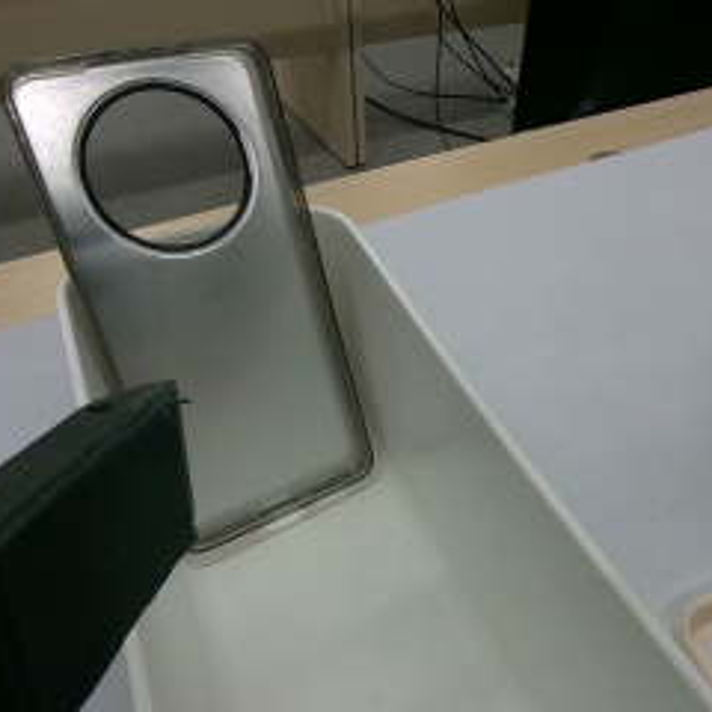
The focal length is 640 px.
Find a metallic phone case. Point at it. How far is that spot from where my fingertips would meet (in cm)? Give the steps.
Where the fingertips would meet: pixel (506, 394), depth: about 11.2 cm
Metallic phone case: pixel (209, 310), depth: about 21.8 cm
Forward = object depth - fingertip depth = 21.8 - 11.2 = 10.6 cm
Right of the fingertips: about -9.1 cm
Down from the fingertips: about -2.2 cm
Total distance = sqrt(forward^2 + right^2 + down^2) = sqrt(10.6^2 + (-9.1)^2 + (-2.2)^2) = 14.1 cm
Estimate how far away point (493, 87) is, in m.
2.120
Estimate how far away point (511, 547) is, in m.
0.173
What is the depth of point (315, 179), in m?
1.784
